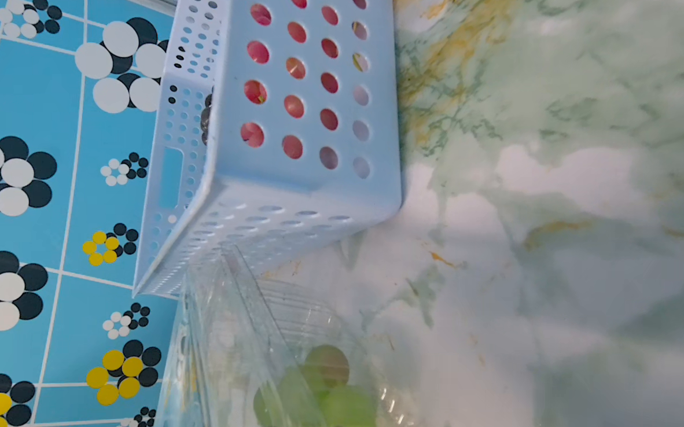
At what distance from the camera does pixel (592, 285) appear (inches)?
About 4.0in.

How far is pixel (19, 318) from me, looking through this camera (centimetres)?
About 46.2cm.

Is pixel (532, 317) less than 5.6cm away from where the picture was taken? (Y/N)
N.

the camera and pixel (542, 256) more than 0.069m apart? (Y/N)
Y.

